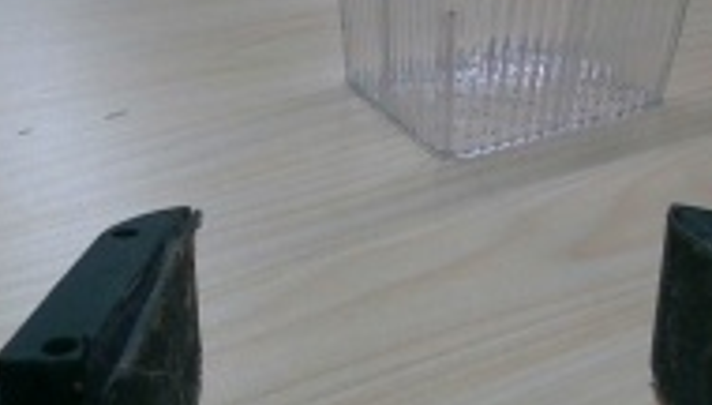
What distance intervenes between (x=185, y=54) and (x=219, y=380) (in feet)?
0.692

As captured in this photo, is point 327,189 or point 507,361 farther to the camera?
point 327,189

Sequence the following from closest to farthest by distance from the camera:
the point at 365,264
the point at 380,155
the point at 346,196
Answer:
the point at 365,264 < the point at 346,196 < the point at 380,155

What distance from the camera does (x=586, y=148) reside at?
0.279m

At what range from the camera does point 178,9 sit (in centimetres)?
41.4

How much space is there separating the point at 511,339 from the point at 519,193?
6.9 cm

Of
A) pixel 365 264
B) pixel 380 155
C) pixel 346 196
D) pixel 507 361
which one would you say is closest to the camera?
pixel 507 361

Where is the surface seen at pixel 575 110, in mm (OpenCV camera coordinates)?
(76, -32, 282)

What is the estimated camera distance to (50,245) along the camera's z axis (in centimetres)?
23.3

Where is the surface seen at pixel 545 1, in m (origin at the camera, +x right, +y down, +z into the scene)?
(0.058, -0.062, 0.251)

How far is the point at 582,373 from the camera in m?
0.186

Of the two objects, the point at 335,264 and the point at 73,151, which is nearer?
the point at 335,264

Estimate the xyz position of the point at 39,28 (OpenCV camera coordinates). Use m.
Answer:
(-0.153, -0.085, 0.395)

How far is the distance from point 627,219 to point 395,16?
10.0cm

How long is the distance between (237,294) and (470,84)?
0.329 ft

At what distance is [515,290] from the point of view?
0.696ft

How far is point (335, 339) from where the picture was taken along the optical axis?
0.647ft

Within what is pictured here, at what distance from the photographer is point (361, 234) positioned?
0.236 meters

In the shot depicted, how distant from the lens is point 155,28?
392 mm

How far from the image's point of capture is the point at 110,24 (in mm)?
397

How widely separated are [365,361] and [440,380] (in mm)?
18

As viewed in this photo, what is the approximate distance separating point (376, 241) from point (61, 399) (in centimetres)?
16.8

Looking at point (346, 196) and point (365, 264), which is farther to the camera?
point (346, 196)
